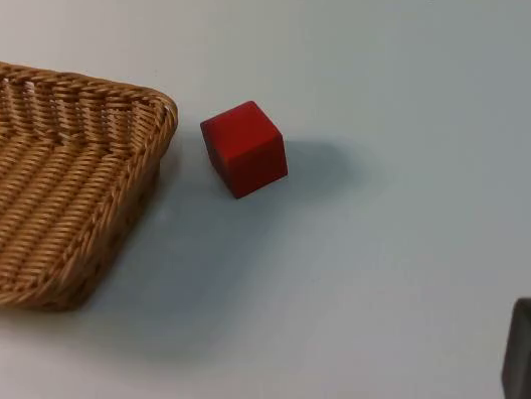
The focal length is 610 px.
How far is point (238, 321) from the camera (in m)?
0.43
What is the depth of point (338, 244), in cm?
46.7
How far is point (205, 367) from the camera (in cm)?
40.9
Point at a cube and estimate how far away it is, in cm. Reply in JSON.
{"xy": [243, 146], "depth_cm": 47.2}
